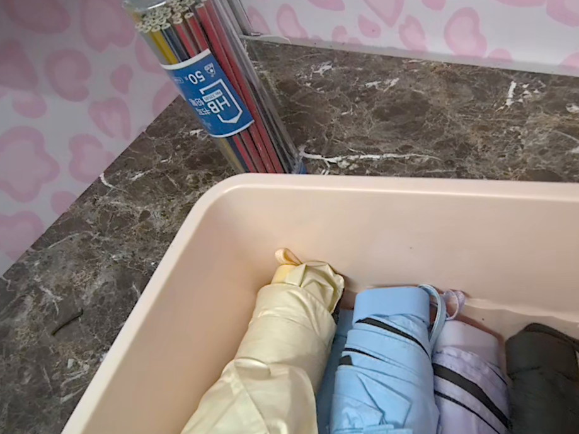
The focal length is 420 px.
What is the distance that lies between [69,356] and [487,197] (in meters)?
0.440

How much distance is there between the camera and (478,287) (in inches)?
10.25

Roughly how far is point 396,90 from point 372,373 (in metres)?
0.384

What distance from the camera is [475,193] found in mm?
211

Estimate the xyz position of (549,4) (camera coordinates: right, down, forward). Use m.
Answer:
(0.285, -0.219, 0.436)

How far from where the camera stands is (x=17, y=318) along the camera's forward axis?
0.546 meters

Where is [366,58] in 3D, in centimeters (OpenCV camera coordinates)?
(11.2, -20.1, 59.7)

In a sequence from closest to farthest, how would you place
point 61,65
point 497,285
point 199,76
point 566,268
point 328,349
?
point 566,268 → point 497,285 → point 328,349 → point 199,76 → point 61,65

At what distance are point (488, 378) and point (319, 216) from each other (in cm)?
14.6

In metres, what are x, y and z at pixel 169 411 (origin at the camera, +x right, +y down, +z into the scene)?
(-0.066, 0.106, 0.257)

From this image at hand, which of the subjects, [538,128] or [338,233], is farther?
[538,128]

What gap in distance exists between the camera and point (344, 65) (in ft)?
1.989

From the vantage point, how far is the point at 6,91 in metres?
0.620

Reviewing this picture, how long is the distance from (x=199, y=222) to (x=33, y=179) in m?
0.460

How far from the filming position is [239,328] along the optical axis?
30.8 centimetres

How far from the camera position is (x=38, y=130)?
0.649 metres

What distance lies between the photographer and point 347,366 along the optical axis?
0.250 m

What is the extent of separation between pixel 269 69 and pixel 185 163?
187mm

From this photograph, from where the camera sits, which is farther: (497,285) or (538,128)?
(538,128)

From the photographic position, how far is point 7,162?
0.634 meters

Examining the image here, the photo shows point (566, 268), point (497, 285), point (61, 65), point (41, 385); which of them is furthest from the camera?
point (61, 65)

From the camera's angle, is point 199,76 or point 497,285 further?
point 199,76

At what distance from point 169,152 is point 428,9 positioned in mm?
383
